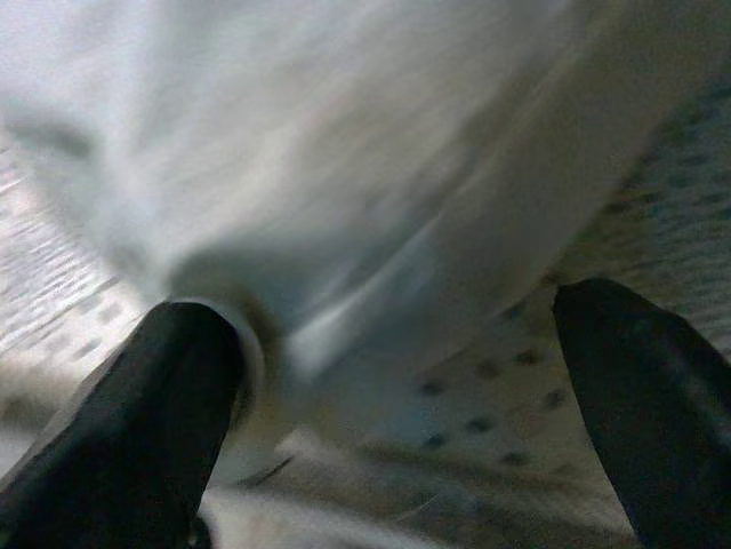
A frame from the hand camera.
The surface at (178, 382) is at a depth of 66 mm.
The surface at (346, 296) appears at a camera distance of 75 mm.
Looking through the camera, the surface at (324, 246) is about 72 mm away.
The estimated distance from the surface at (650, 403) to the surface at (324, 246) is 54 mm.
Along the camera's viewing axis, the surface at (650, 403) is 68 mm out.
